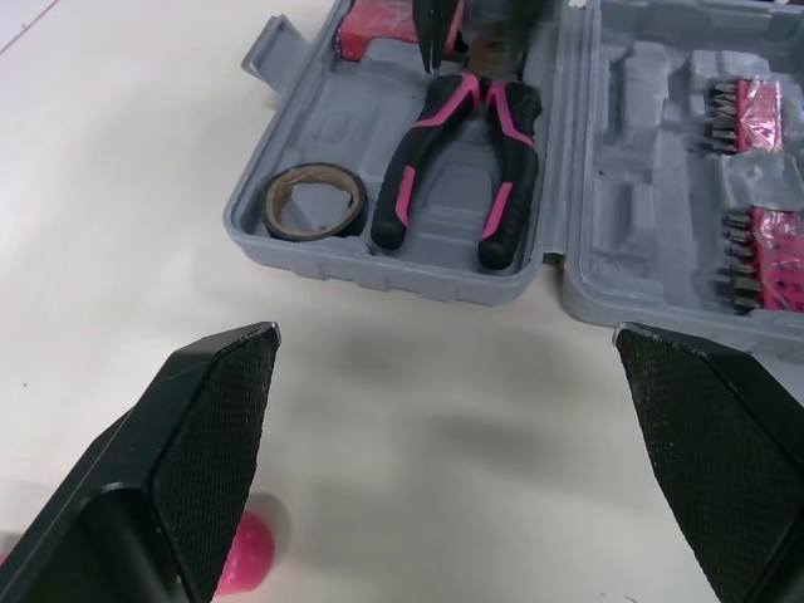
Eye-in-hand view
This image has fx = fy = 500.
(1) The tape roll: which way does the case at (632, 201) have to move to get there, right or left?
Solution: Left.
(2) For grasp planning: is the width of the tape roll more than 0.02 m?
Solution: Yes.
